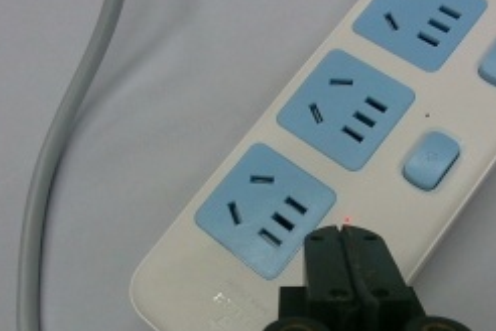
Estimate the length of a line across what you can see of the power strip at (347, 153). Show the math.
True size ≈ 7.1 cm
Edge pixels: (278, 95), (442, 233)
Apparent size = sqrt((442 - 278)^2 + (233 - 95)^2) = 214 px
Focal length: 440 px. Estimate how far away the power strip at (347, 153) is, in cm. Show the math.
Distance = focal length * true size / apparent size = 440 * 7.1 / 214 = 14.6 cm
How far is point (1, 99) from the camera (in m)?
0.206
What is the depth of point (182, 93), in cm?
19.1
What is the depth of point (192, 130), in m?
0.185
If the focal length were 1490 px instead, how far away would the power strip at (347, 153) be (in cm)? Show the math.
Distance = focal length * true size / apparent size = 1490 * 7.1 / 214 = 49.4 cm
